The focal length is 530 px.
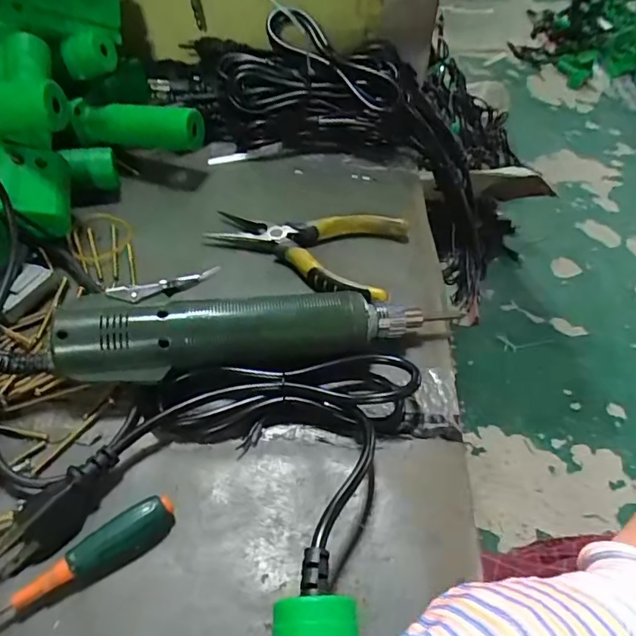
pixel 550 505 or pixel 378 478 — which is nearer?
pixel 378 478

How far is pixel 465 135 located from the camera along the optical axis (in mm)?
1586

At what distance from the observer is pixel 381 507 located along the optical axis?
0.281 meters

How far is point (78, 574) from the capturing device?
0.803ft

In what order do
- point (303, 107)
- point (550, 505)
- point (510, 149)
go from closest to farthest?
point (303, 107), point (550, 505), point (510, 149)

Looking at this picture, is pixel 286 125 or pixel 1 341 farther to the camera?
pixel 286 125

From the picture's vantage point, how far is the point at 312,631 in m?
0.192

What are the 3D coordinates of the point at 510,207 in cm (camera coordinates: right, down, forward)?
(58.4, -33.4, 159.6)

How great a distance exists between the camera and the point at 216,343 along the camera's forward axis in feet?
1.027

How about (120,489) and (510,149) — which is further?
(510,149)

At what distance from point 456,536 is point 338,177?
32.9 cm

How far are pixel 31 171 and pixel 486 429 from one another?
42.10 inches

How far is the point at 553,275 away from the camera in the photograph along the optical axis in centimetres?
151.7

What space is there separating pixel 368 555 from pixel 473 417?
39.48 inches

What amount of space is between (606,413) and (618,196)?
0.962 m

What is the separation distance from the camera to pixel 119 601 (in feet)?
0.805

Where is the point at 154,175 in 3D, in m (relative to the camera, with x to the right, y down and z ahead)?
(-0.151, -0.131, 0.485)

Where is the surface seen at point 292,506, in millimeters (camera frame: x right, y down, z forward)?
(-13, 100, 279)

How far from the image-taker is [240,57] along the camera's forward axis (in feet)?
1.718

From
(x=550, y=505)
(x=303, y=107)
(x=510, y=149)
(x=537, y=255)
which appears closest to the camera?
(x=303, y=107)

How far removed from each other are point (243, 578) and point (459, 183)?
411mm

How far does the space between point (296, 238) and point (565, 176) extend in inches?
71.53

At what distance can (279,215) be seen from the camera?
0.421 metres
